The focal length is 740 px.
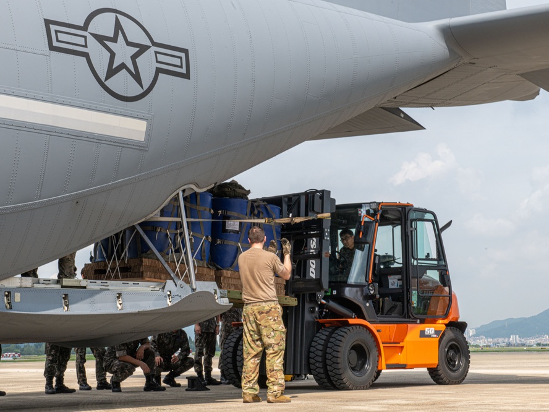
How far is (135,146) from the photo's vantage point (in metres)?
6.82

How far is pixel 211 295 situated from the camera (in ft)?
24.9

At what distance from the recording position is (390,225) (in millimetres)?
10763

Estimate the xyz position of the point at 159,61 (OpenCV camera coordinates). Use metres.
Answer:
(-1.06, -1.33, 6.75)

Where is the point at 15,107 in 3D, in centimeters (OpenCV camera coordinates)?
(-210, -80, 596)

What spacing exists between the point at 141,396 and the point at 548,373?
28.8 feet

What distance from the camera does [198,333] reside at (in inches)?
435

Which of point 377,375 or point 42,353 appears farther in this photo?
point 42,353

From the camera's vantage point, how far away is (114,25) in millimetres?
6517

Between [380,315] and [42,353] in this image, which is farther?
[42,353]

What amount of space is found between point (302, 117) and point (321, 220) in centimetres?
189

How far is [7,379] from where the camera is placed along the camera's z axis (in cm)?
1493

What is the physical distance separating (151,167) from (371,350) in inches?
176

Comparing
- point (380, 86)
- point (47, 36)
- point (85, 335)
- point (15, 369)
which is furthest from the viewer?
point (15, 369)

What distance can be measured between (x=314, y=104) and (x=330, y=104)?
27 centimetres

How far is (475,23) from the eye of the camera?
9.48m

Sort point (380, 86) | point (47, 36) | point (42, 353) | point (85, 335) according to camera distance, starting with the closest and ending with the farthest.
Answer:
point (47, 36), point (85, 335), point (380, 86), point (42, 353)

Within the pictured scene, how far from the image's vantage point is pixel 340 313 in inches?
398

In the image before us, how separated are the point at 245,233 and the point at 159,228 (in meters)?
1.29

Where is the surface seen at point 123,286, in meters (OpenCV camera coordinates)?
(-1.45, 0.78, 7.09)

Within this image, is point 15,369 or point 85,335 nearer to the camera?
point 85,335

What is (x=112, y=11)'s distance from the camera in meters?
6.56

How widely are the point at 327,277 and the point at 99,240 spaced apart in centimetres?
357
